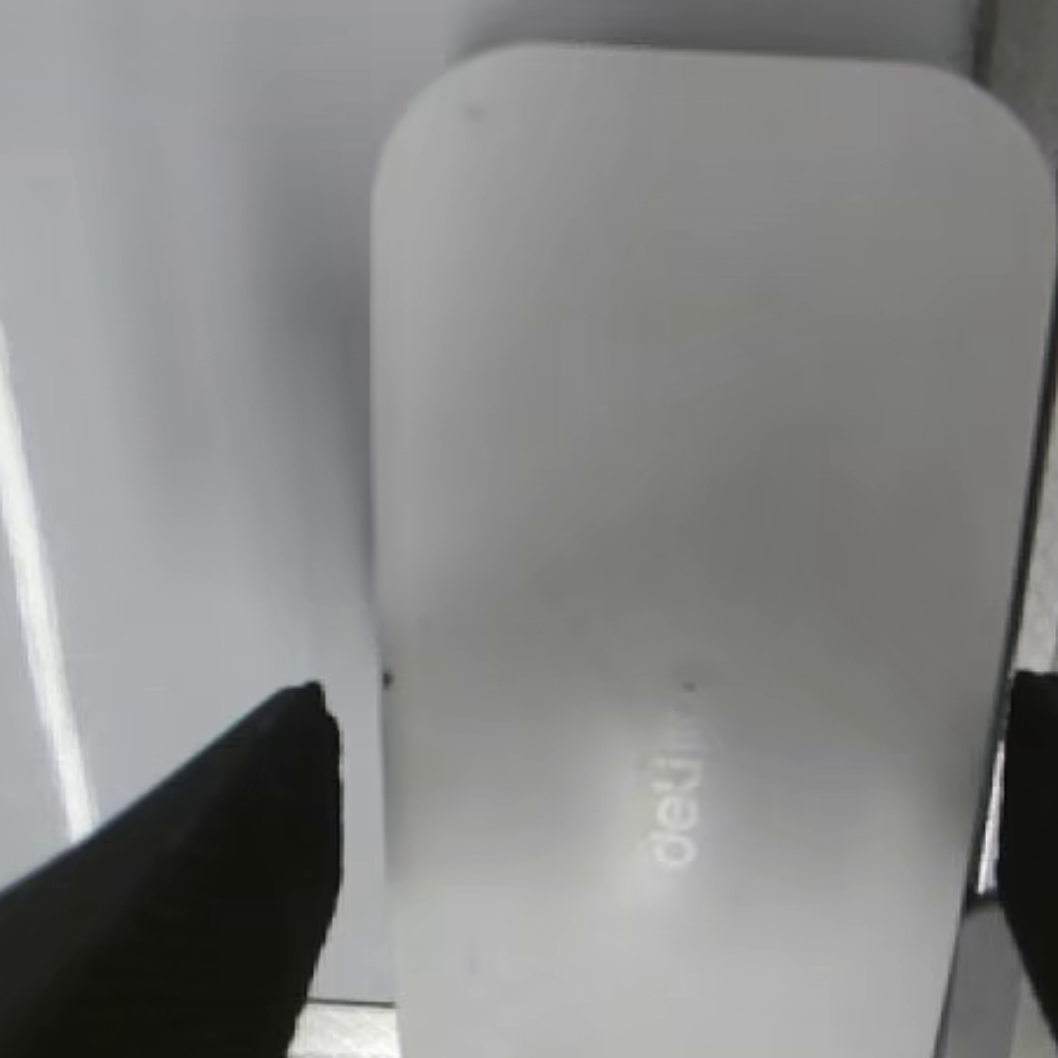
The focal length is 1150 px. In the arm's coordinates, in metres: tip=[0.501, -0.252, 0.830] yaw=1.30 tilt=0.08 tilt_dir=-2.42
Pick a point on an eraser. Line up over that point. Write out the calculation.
Eraser: at (705, 539)
Going straight down, the gripper lands at: (663, 760)
Offset right in the picture: about 0.004 m
Offset up in the picture: about 0.025 m
Picture right, in the arm's axes = (cos(yaw), sin(yaw)) = (cos(1.30), sin(1.30)) = (0.267, 0.964)
Picture up, in the arm's axes = (-sin(yaw), cos(yaw)) = (-0.964, 0.267)
Move = offset right * picture right + offset up * picture up = 0.004 * (0.267, 0.964) + 0.025 * (-0.964, 0.267) = (-0.023, 0.011) m
New position = tip + move = (0.501, -0.252) + (-0.023, 0.011) = (0.478, -0.241) m
Length of the move = sqrt((-0.023)^2 + 0.011^2) = 0.025 m
Already lined up (within 0.02 m)? 0.025 >= 0.02, so no
